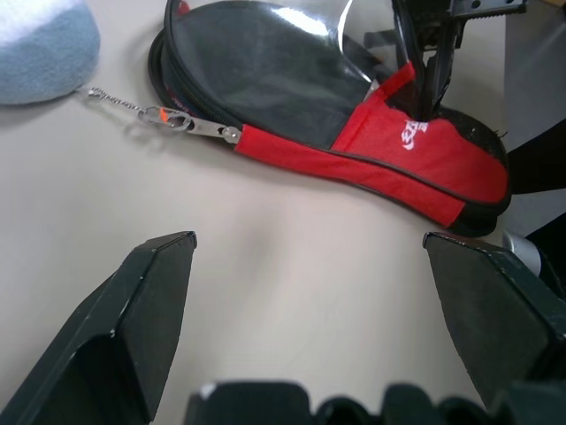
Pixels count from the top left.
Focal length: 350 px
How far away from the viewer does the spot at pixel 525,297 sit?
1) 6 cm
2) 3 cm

1)

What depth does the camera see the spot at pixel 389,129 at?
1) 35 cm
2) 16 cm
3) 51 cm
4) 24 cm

4)

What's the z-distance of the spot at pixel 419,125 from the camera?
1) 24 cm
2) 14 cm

1)

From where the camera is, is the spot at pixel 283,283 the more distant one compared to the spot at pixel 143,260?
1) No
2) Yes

2)

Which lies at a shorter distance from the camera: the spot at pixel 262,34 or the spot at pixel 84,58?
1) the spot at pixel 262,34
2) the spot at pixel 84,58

2)

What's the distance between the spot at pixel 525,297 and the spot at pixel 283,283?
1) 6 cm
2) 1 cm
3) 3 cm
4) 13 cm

4)

